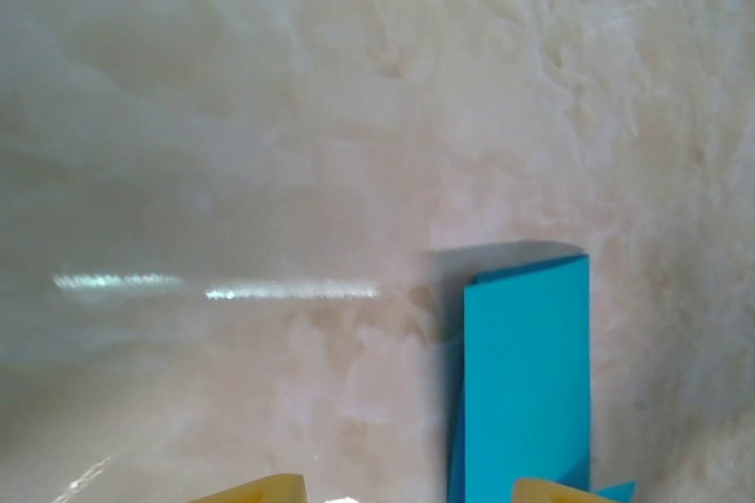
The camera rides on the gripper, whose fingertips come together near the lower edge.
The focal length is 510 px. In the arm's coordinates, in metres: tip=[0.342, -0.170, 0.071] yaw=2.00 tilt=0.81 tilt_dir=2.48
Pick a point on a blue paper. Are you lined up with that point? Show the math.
Blue paper: pixel (524, 417)
Where the gripper would land if lowered straight down: (264, 425)
Error right in the image ≈ 0.103 m
Error up in the image ≈ -0.016 m
Image right, in the arm's axes = (cos(yaw), sin(yaw)) = (cos(2.00), sin(2.00)) = (-0.416, 0.909)
Image up, in the arm's axes = (-sin(yaw), cos(yaw)) = (-0.909, -0.416)
Move = error right × image right + error up × image up = 0.103 × (-0.416, 0.909) + (-0.016) × (-0.909, -0.416) = (-0.028, 0.100) m
Goal = tip + move = (0.342, -0.170) + (-0.028, 0.100) = (0.314, -0.070) m
Length of the move = √((-0.028)² + 0.100²) = 0.104 m
Lined up (within 0.02 m)? 0.104 ≥ 0.02, so no
